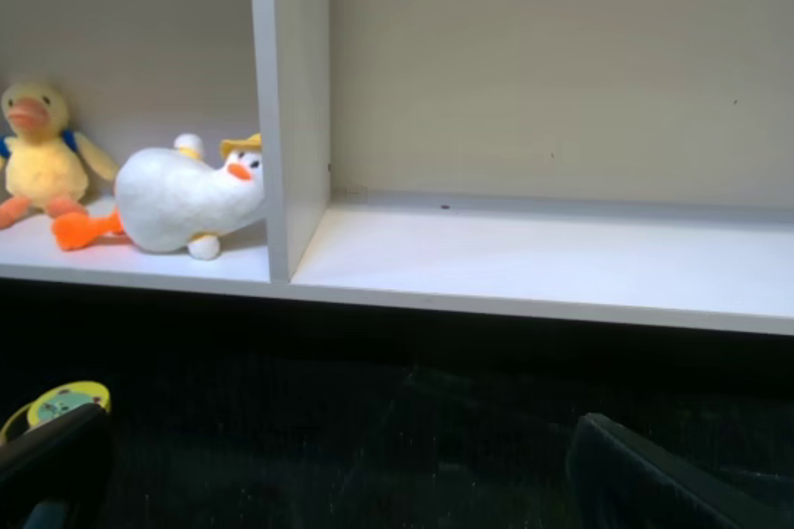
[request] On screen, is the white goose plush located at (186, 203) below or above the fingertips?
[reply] above
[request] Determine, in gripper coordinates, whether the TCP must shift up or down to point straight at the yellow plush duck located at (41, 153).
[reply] down
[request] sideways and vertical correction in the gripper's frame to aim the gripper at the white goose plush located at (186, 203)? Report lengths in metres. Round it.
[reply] left by 0.11, then down by 0.04
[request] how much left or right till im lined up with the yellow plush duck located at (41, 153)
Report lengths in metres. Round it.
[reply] left by 0.27
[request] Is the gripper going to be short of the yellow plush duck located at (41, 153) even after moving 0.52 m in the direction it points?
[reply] no
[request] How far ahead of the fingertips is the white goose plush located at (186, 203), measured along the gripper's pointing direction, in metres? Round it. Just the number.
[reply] 0.24
